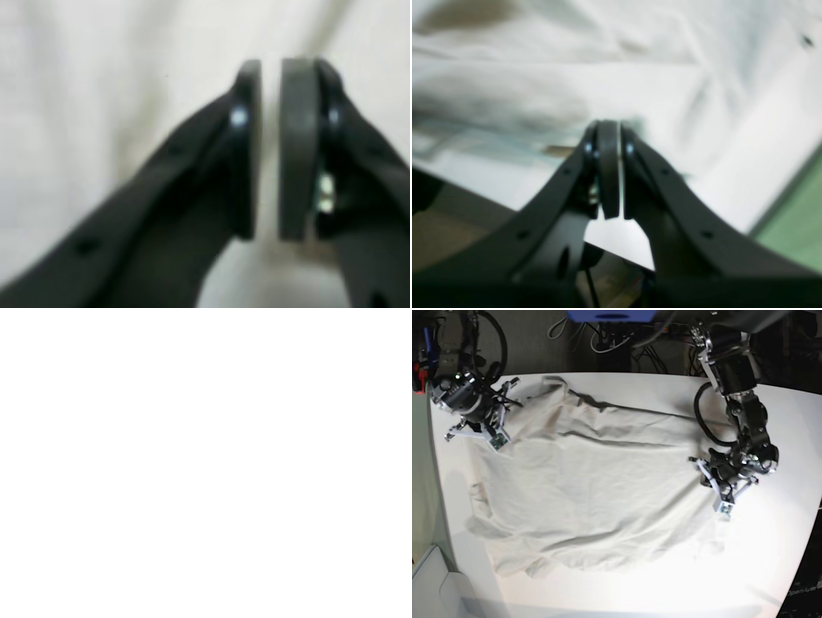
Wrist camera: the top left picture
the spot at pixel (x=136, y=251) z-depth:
7 cm
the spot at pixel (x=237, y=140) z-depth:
9 cm
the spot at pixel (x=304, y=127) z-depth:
9 cm
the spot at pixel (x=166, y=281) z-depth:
8 cm
